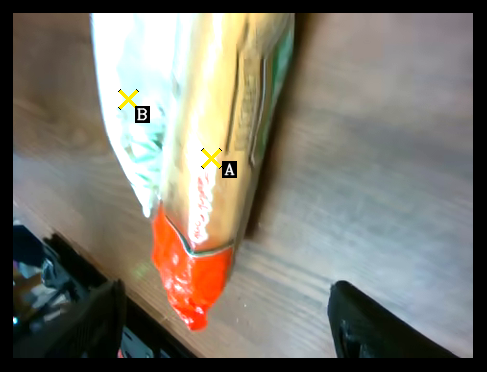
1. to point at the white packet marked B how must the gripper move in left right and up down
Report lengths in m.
0.056 left, 0.041 up
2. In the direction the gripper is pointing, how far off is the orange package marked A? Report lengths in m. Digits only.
0.061
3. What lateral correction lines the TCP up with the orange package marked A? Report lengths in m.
0.007 left
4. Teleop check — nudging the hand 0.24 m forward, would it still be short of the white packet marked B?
No.
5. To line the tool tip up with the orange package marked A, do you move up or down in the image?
up
